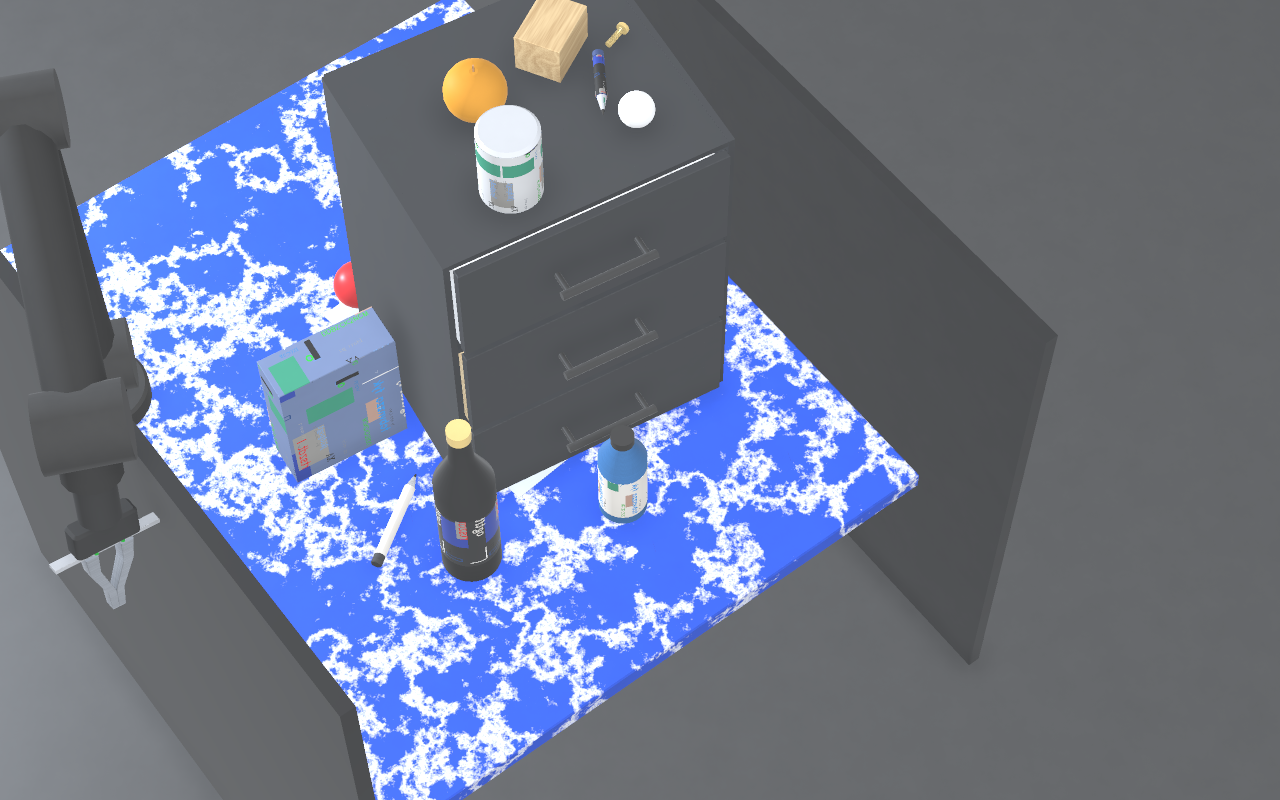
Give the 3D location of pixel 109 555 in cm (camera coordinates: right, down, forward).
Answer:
(-71.6, 21.0, 351.7)

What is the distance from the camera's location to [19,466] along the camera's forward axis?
3.799 metres

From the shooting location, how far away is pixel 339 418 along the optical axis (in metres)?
3.275

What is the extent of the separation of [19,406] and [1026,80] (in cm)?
201.7

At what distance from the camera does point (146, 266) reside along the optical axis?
3520 mm

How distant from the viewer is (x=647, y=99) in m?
2.969

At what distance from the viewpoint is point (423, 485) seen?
3337 mm

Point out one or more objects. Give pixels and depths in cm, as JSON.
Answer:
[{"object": "can", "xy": [509, 158], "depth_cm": 284.1}, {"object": "bolt", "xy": [618, 33], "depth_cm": 305.8}]

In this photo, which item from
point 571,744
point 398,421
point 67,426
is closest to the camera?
point 67,426

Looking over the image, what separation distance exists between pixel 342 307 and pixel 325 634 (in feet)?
1.604

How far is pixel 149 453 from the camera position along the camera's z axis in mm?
2902

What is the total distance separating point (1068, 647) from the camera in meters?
4.057

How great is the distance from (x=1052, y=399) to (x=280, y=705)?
1.731m

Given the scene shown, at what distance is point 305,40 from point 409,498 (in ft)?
5.338

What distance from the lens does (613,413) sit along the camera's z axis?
331.5 centimetres

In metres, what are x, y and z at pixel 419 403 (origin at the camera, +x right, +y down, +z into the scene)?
(-0.283, 0.004, 3.339)

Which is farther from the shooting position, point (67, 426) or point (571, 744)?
point (571, 744)

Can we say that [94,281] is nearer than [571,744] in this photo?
Yes
